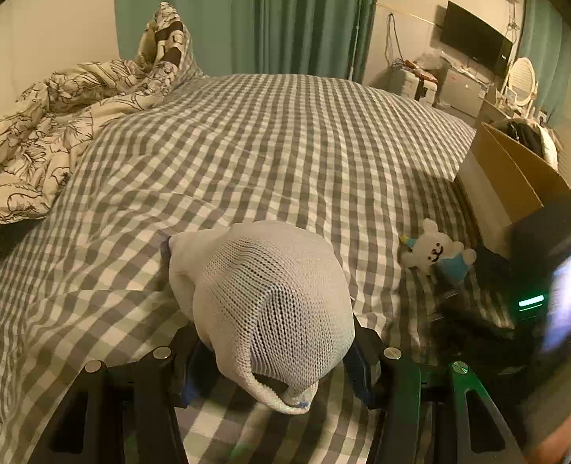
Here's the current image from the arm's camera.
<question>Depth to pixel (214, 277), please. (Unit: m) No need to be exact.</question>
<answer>0.08</answer>
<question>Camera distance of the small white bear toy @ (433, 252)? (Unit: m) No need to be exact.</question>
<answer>0.20</answer>
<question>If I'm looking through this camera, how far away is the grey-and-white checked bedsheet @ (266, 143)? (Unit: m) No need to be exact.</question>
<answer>0.29</answer>
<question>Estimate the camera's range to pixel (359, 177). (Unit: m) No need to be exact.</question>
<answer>0.27</answer>
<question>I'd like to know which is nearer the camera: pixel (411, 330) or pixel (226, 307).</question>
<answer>pixel (226, 307)</answer>
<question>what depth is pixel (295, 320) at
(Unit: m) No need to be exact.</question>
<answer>0.07</answer>
